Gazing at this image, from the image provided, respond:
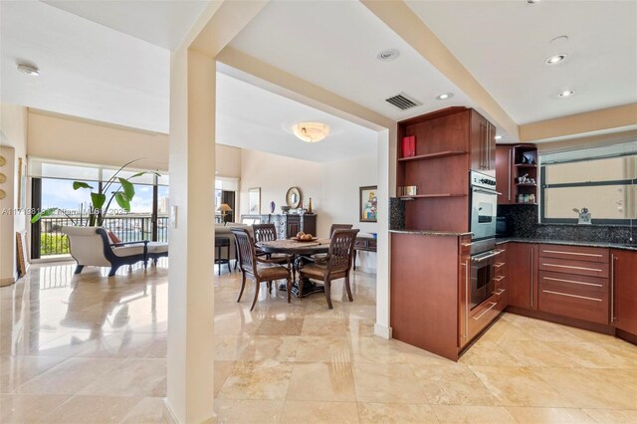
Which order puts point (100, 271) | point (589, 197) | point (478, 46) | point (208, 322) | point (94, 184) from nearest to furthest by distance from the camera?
point (208, 322) → point (478, 46) → point (589, 197) → point (100, 271) → point (94, 184)

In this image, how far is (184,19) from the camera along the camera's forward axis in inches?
54.5

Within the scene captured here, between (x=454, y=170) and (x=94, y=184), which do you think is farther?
(x=94, y=184)

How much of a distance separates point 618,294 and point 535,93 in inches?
83.4

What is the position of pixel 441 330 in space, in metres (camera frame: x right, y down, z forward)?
(1.06, 1.02, 2.38)

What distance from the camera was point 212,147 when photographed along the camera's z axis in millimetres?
1521

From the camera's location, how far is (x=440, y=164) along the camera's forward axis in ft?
8.84

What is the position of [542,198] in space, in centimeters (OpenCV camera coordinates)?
(300, -18, 370)

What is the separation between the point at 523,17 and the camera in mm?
1660

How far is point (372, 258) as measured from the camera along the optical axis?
5812 millimetres

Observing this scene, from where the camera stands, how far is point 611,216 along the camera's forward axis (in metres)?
3.21

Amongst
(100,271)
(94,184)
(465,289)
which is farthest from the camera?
(94,184)

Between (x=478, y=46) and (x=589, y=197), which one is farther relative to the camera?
(x=589, y=197)

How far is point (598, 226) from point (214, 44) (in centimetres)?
437

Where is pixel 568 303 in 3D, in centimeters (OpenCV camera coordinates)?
(270, 98, 298)

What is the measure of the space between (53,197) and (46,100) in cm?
502

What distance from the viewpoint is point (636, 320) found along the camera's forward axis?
100 inches

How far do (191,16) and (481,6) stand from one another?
1.59 meters

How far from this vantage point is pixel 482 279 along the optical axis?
270 cm

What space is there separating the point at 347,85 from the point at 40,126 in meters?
7.61

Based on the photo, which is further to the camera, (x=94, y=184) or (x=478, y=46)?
(x=94, y=184)

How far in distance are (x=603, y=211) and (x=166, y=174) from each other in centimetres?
916

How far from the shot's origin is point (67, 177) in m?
6.60
